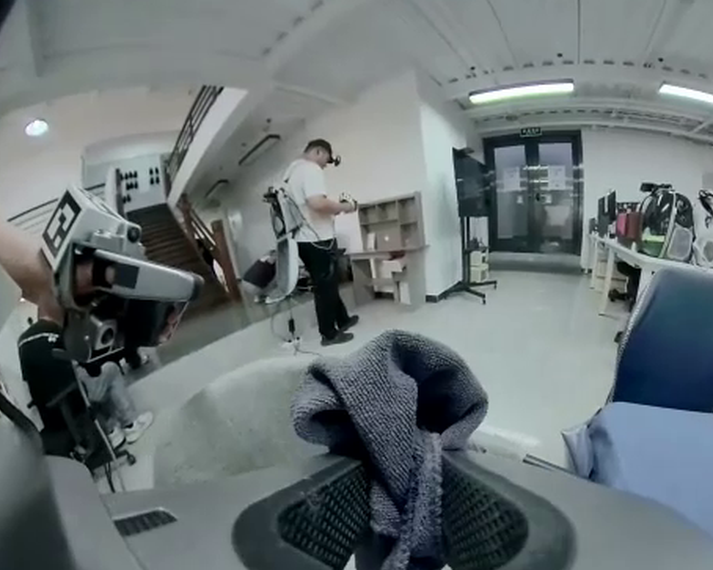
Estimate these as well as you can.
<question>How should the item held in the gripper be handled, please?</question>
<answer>Keep a firm hold on the bunched fabric and move it slowly so that its loose end doesn't snag.</answer>
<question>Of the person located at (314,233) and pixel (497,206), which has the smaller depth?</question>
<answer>The person located at (314,233)</answer>
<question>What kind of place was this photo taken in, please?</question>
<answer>An indoor office or workshop space</answer>
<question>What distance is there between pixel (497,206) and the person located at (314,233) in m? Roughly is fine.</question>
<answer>Around 4.1 m</answer>
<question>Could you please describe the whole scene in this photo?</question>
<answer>A gripper holds a bunched grey cloth in the foreground of a bright indoor space. Behind it, a man in a white T-shirt and dark trousers stands by a grey desk with shelves, and someone else is seated at the left near a staircase. Dark double doors, a screen on a stand and a cluttered white table can be seen further back.</answer>
